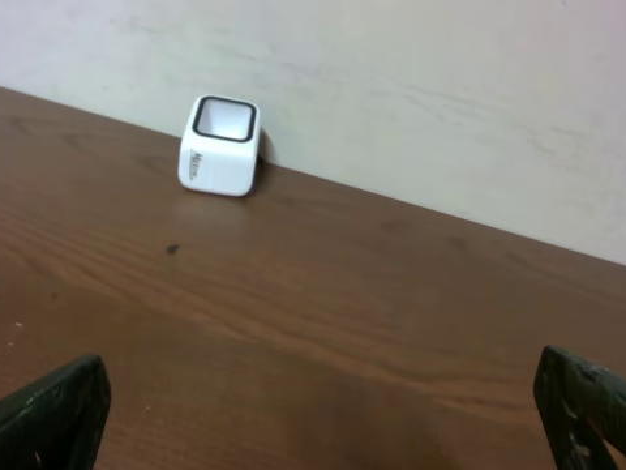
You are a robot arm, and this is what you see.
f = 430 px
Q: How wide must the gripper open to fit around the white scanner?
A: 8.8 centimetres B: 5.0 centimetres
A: A
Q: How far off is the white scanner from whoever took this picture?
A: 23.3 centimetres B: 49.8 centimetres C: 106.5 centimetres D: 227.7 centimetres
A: B
